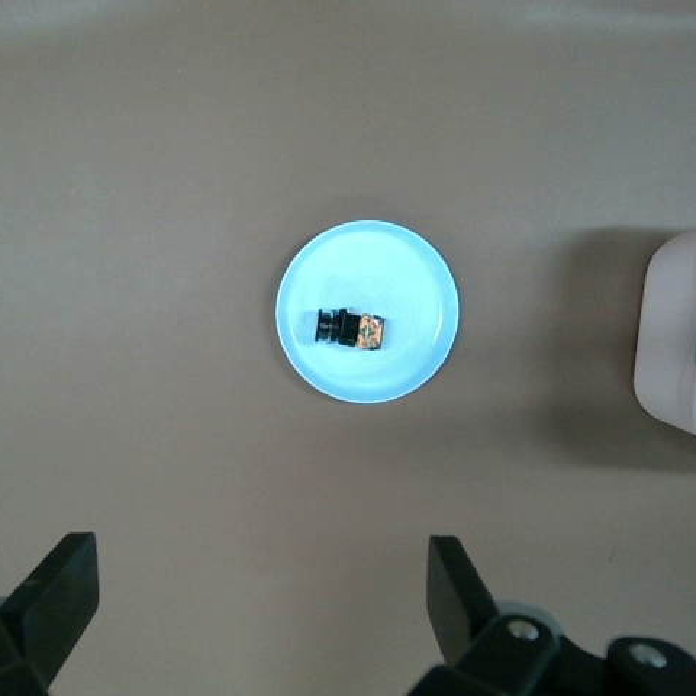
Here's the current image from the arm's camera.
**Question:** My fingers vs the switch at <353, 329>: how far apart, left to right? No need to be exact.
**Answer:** right 6 cm

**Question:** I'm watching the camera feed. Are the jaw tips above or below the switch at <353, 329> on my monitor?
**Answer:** below

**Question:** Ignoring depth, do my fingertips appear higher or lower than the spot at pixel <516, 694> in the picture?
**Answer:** higher

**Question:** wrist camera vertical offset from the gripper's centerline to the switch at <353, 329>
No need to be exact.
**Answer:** up 5 cm

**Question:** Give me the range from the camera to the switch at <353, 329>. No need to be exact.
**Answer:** approximately 56 cm

